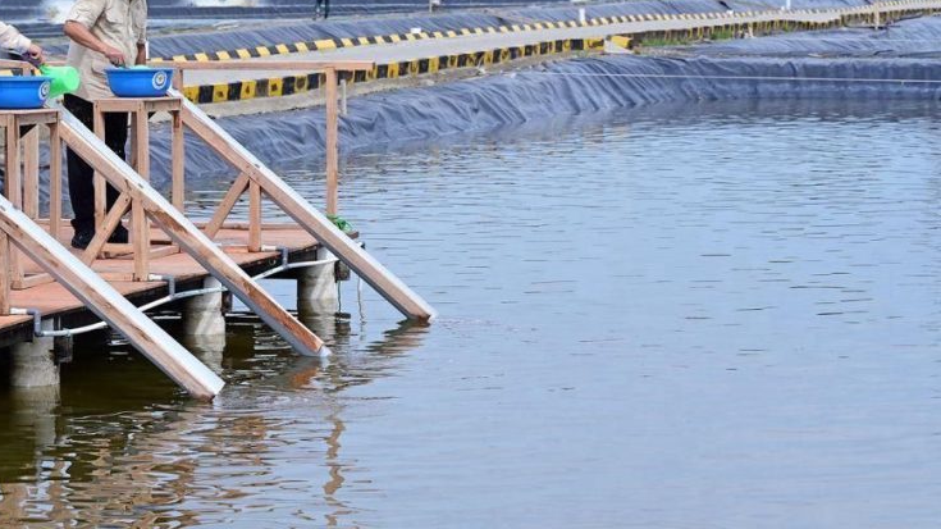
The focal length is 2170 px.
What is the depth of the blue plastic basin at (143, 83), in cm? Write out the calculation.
Endpoints: (106, 81), (172, 81)
True span ≈ 35.7 cm
Apparent span = 172 − 106 = 66 px
Depth = focal length × true span ÷ apparent span = 2170 × 35.7 ÷ 66 = 1173.8 cm
